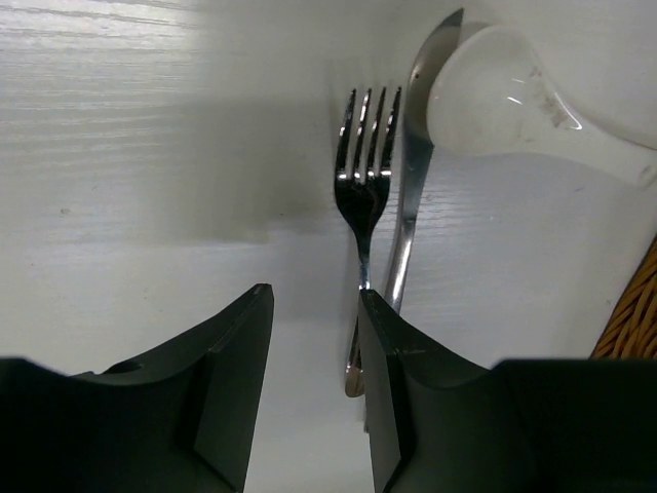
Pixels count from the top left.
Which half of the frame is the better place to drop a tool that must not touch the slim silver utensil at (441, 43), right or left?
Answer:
Left.
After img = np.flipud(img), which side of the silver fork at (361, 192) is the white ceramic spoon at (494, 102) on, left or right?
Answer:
Right.
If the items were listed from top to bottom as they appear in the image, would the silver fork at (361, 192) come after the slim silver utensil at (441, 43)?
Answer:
Yes.
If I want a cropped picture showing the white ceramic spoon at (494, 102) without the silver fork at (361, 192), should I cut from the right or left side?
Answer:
Left.
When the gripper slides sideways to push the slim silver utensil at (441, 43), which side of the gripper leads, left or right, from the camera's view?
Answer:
Right.
